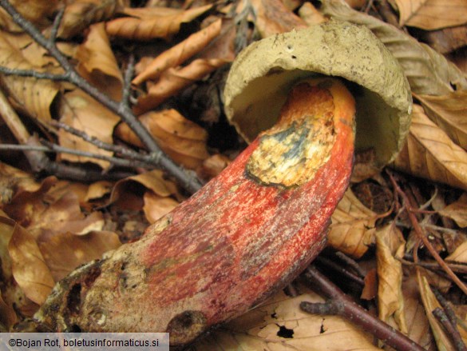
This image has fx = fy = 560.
Prompt: Find the depth of the mushroom cap. Report lengths in cm.
Response: ~20.7 centimeters

Prompt: Find the depth of the dry brown leaf @ (390,276). Report lengths in cm.
Response: ~24.7 centimeters

Prompt: Find the depth of the bolete mushroom @ (239,202). Report lengths in cm.
Response: ~21.7 centimeters

Prompt: open gripper how much for the mushroom cap, in cm?
Response: ~7.2 centimeters

Prompt: the dry brown leaf @ (390,276), width
Report lengths in cm.
Response: ~1.1 centimeters

